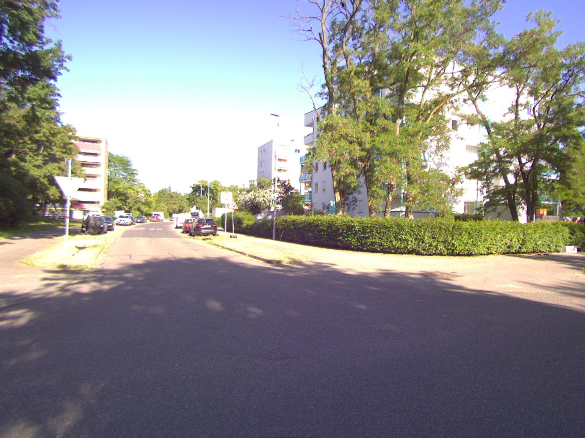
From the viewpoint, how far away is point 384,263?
12.9 metres

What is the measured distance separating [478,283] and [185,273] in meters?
7.90

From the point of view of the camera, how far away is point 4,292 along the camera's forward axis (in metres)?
7.17

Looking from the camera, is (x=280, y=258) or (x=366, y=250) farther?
(x=366, y=250)

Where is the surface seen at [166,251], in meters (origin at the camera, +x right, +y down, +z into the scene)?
(-5.44, 1.36, 15.46)

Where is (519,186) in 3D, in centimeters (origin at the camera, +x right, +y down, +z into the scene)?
(1598, -222, 2557)

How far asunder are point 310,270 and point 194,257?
474 cm

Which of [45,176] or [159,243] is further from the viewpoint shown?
[45,176]

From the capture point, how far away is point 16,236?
61.9 feet

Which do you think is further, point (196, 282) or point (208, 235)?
point (208, 235)

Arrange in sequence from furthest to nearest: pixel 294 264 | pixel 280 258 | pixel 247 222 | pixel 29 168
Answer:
pixel 29 168 → pixel 247 222 → pixel 280 258 → pixel 294 264

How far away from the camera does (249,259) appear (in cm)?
1378

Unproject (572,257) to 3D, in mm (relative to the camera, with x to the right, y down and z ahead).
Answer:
(12025, 1609, 15586)

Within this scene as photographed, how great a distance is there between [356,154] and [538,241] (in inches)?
404

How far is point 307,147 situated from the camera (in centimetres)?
2075

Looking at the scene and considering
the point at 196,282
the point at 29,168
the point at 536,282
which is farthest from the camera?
the point at 29,168

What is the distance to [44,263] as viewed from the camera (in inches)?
419

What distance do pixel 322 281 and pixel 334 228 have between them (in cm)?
963

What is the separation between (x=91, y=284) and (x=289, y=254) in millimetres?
7979

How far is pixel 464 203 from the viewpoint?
1663 inches

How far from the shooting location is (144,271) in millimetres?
10203

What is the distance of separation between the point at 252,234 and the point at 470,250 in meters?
16.5

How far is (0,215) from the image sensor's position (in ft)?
82.9
